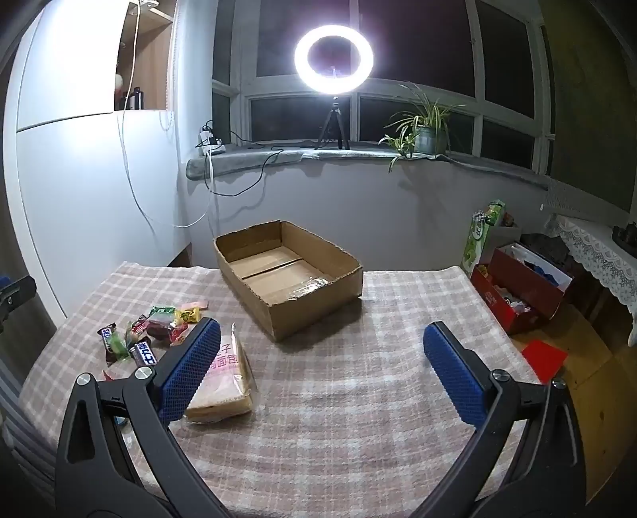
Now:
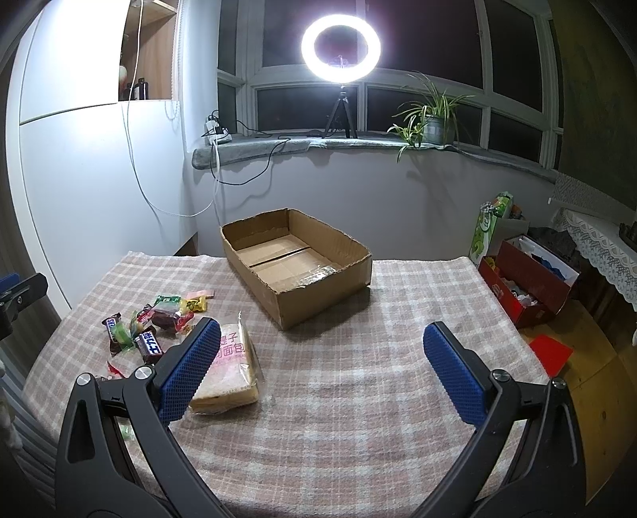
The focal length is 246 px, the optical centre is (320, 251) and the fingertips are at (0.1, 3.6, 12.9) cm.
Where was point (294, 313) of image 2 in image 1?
[286, 324]
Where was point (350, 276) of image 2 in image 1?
[342, 287]
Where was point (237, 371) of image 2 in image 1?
[230, 382]
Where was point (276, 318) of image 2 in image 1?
[269, 329]
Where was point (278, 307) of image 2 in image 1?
[271, 319]
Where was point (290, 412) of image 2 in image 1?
[283, 421]
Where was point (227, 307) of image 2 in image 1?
[221, 318]
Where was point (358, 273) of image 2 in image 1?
[349, 285]
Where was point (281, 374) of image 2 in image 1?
[274, 384]
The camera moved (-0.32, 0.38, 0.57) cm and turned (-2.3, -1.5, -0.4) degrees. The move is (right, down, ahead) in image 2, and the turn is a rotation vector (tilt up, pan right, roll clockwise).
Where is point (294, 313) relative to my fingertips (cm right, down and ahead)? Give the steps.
Match in image 1: (286, 324)
Lens distortion: small
Corrected for the turn = (286, 324) rotated by (2.3, 1.5, 0.4) degrees = (292, 313)
Disparity in x = 292 - 294 = -2 px, too small to triangulate
Depth by eye ~ 30.5 cm
Right of the camera ~ -3.3 cm
Down from the camera ~ 7.9 cm
Offset = (right, down, depth) - fingertips = (-3.3, 7.9, 30.5) - (0.1, 3.6, 12.9) = (-3.4, 4.3, 17.6) cm
Between the fingers? no
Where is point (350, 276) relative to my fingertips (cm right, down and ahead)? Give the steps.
Match in image 1: (342, 287)
Lens distortion: small
Corrected for the turn = (342, 287) rotated by (2.3, 1.5, 0.4) degrees = (348, 277)
Disparity in x = 348 - 350 = -2 px, too small to triangulate
Depth by eye ~ 33.6 cm
Right of the camera = (x - centre x) * depth / focal length = (350 - 320) * 33.6 / 246 = 4.1 cm
Down from the camera = (y - centre y) * depth / focal length = (276 - 251) * 33.6 / 246 = 3.4 cm
Offset = (right, down, depth) - fingertips = (4.1, 3.4, 33.6) - (0.1, 3.6, 12.9) = (4.0, -0.2, 20.7) cm
Between the fingers? no
